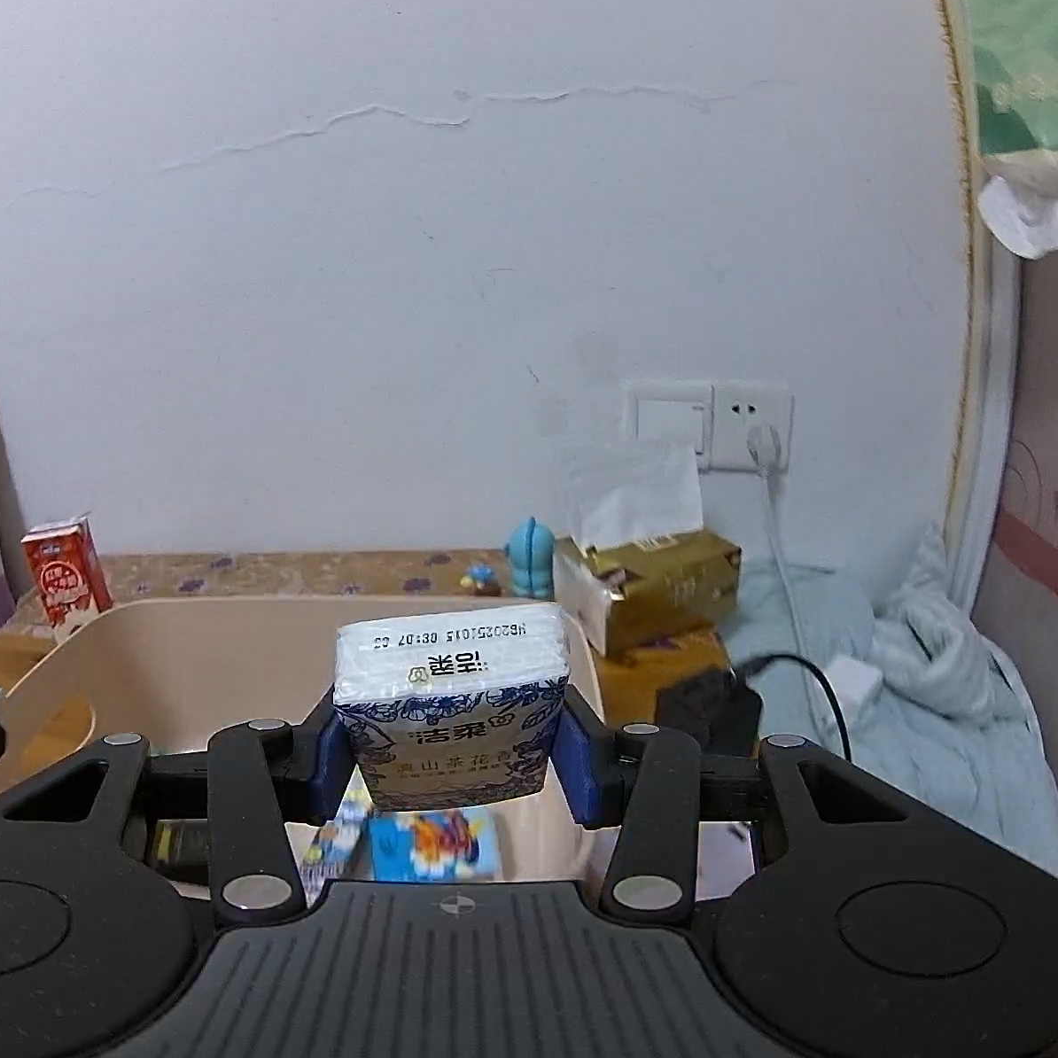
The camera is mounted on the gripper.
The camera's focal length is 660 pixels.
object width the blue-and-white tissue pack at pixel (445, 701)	4 cm
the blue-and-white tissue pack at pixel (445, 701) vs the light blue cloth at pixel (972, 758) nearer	The blue-and-white tissue pack
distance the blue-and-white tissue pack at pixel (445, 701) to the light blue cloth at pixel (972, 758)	55 cm
